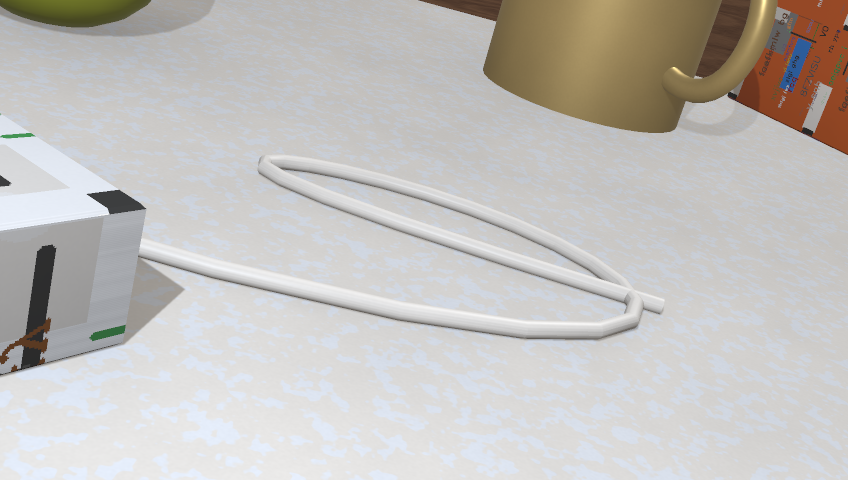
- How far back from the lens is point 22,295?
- 17.4 centimeters
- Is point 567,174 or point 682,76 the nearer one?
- point 567,174
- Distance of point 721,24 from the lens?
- 343.1 centimeters
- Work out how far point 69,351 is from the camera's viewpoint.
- 18.7 centimeters
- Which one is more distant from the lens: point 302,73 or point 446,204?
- point 302,73
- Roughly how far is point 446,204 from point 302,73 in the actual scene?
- 12.2 centimeters
